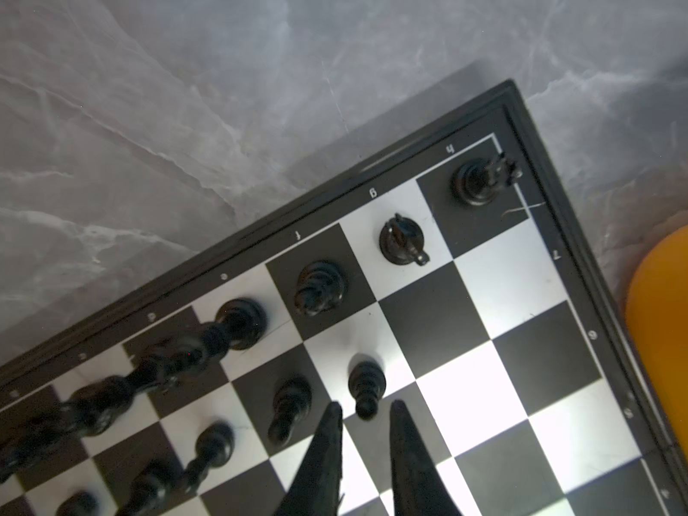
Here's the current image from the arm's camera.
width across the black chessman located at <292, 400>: 13 mm
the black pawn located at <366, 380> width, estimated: 15 mm
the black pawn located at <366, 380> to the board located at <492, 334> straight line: 56 mm
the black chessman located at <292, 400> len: 25 mm
